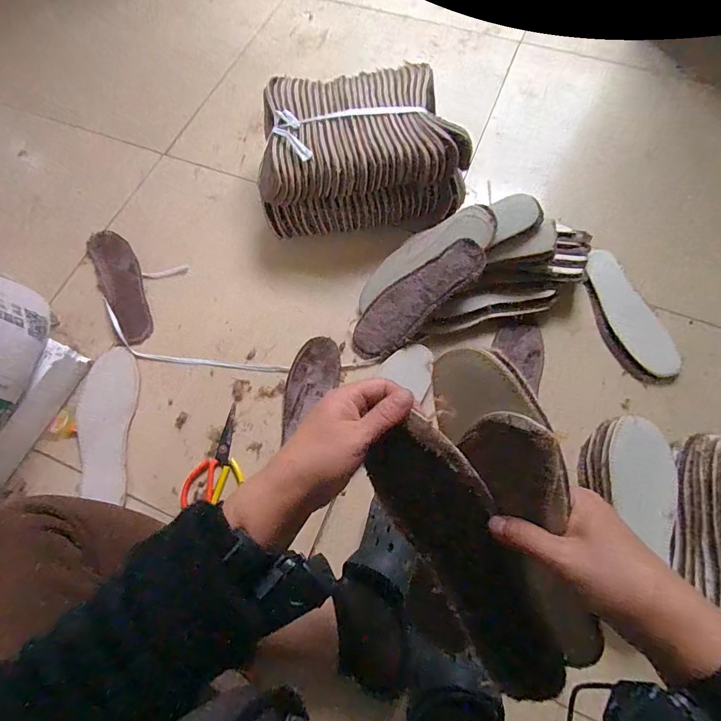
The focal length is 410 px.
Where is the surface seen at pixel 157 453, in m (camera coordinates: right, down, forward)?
(-0.315, 0.145, 0.638)

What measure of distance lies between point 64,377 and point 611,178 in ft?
3.493

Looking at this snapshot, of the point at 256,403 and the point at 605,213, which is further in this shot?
the point at 605,213

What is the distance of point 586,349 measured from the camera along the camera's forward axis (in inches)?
26.28

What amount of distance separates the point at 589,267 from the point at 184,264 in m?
0.719

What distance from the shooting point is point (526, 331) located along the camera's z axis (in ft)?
2.200

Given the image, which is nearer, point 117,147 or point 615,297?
point 615,297

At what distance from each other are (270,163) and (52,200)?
20.95 inches

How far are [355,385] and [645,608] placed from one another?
8.92 inches

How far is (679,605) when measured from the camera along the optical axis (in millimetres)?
225

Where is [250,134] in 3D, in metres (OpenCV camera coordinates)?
(-0.236, -0.487, 0.881)

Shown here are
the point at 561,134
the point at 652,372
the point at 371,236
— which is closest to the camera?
the point at 652,372

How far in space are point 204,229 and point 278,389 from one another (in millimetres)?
376

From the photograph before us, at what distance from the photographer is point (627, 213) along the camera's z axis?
795 mm

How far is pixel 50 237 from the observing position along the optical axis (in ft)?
2.726

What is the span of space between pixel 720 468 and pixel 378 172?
23.74 inches

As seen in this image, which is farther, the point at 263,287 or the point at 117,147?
the point at 117,147

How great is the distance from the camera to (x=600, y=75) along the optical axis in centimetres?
88.5

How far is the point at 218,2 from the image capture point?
1068 millimetres

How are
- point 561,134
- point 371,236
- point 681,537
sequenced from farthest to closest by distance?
point 561,134
point 371,236
point 681,537

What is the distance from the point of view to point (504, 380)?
28.8 cm

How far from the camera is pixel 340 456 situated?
0.298 m

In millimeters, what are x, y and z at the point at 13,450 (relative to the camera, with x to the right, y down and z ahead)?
(-503, 131, 594)
